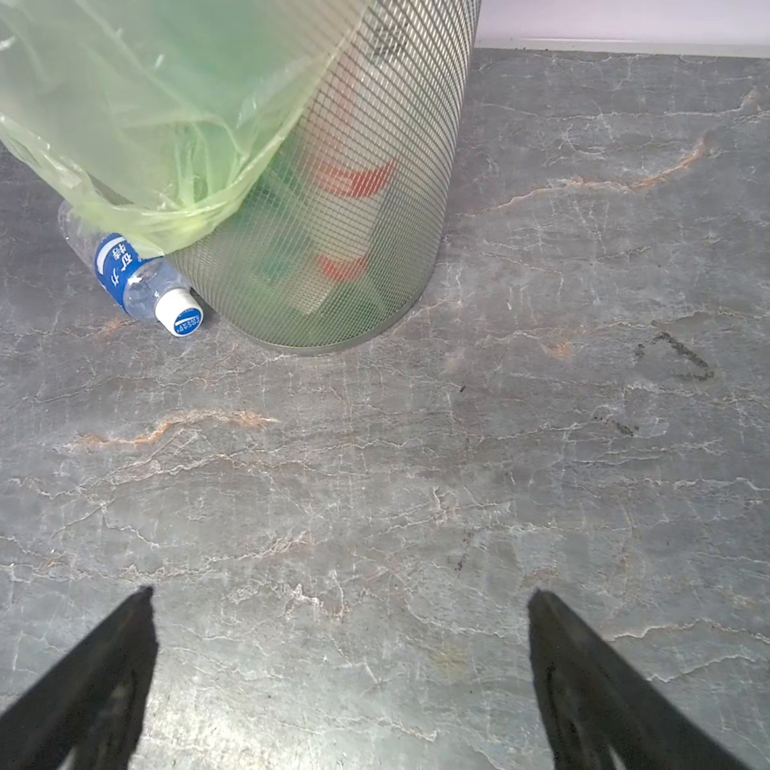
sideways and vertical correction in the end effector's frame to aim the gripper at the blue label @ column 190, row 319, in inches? left: 5.0 inches, down: 1.2 inches
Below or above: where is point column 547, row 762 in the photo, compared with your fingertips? below
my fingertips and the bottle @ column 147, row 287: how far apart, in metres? 0.315 metres
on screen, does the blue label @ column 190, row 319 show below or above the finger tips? above
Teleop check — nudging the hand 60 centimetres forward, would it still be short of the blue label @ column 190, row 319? no
